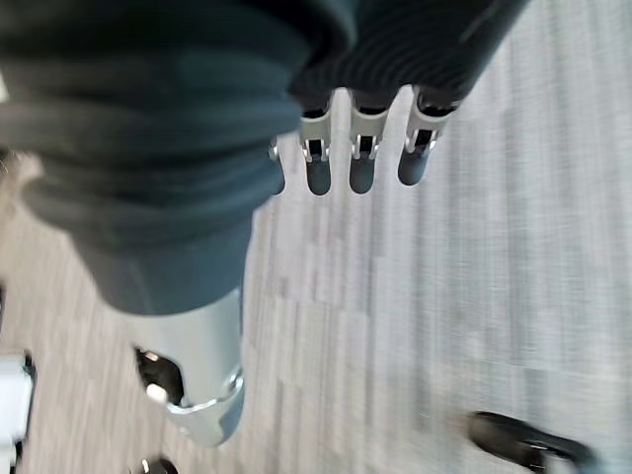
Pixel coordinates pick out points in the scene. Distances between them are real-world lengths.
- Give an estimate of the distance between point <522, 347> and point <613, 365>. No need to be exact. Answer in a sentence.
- The real-world distance between point <522, 347> and point <613, 365> is approximately 11 cm.
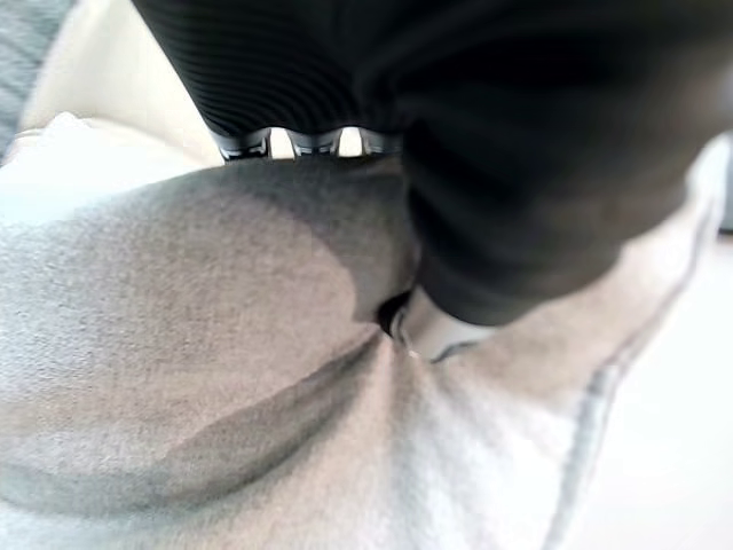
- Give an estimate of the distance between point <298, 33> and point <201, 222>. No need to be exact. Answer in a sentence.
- The real-world distance between point <298, 33> and point <201, 222> is approximately 5 cm.
